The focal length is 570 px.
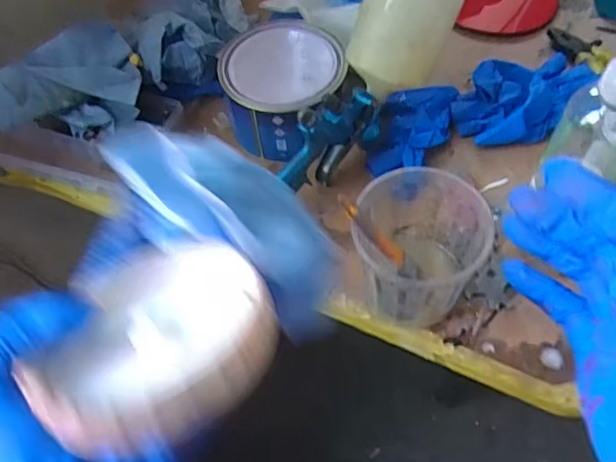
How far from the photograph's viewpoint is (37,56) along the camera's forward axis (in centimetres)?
57.4

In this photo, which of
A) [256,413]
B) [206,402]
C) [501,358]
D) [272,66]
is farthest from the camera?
[256,413]

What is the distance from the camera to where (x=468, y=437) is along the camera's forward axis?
1.214 metres

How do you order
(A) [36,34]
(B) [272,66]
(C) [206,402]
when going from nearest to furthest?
(C) [206,402] < (B) [272,66] < (A) [36,34]

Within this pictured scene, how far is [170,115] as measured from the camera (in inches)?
24.60

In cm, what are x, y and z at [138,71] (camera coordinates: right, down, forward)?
(-18.6, -17.5, 62.1)

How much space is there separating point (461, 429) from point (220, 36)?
0.964 meters

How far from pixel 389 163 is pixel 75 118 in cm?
34.3

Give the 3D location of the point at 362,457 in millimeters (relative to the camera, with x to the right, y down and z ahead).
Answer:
(116, 479, 1199)

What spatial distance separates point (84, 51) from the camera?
0.596 meters

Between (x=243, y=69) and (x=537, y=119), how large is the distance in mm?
309

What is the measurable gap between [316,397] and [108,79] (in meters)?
0.812

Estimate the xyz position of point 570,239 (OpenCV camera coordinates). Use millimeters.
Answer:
(122, 4, 265)

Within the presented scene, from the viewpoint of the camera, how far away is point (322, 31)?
24.04 inches

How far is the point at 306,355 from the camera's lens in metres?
1.207

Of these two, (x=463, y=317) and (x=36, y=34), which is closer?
(x=463, y=317)

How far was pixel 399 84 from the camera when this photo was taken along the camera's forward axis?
0.536 meters

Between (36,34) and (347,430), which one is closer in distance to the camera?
(36,34)

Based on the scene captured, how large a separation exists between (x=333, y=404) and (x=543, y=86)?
2.698ft

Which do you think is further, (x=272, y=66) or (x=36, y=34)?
(x=36, y=34)

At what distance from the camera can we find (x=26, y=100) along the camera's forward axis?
587 mm

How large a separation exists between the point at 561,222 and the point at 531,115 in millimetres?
369

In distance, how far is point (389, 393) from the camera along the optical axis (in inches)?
48.67
